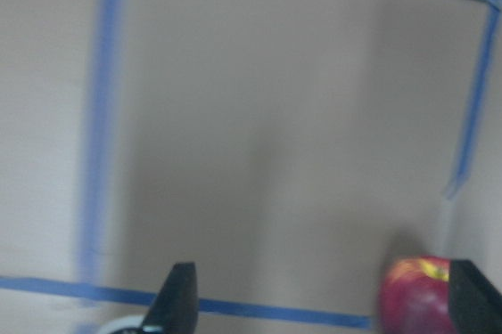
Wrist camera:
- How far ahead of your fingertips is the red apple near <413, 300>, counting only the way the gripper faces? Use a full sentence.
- Along the gripper's pointing direction, the red apple near <413, 300> lies ahead of the fingertips by 10.2 centimetres.
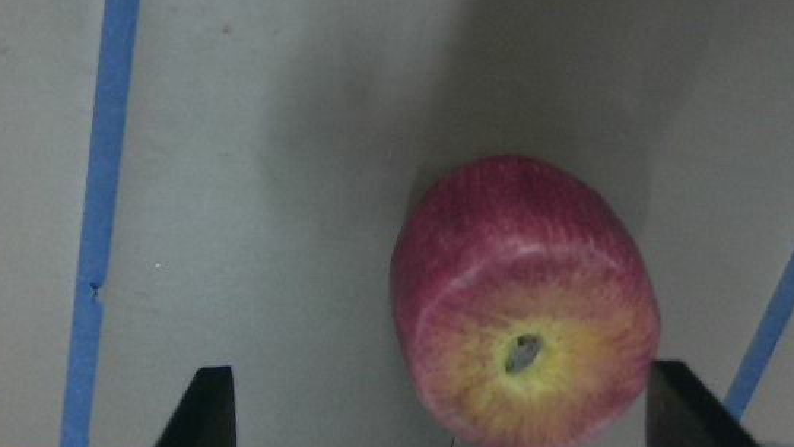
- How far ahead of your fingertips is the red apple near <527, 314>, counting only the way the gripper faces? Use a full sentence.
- Along the gripper's pointing direction, the red apple near <527, 314> lies ahead of the fingertips by 0.9 centimetres.
